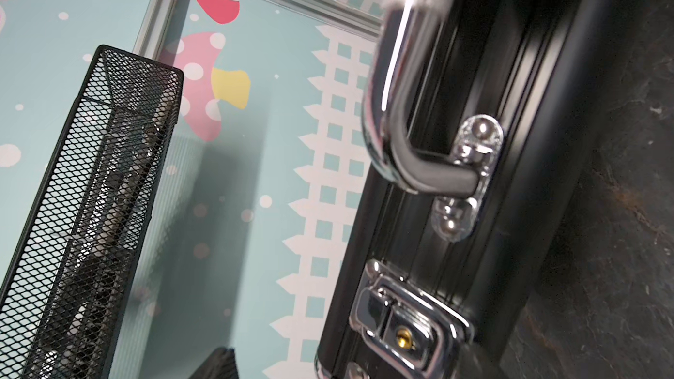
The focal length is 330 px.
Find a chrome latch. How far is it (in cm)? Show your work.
Location: (413, 330)
Edge pixels: (385, 360), (432, 295)
Apparent span = sqrt((432 - 385)^2 + (360 - 295)^2) = 80 px
True span: about 2.7 cm
Depth = focal length * true span / apparent span = 330 * 2.7 / 80 = 11.1 cm
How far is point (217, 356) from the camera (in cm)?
8.8
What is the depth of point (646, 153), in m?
0.210
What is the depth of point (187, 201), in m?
0.510
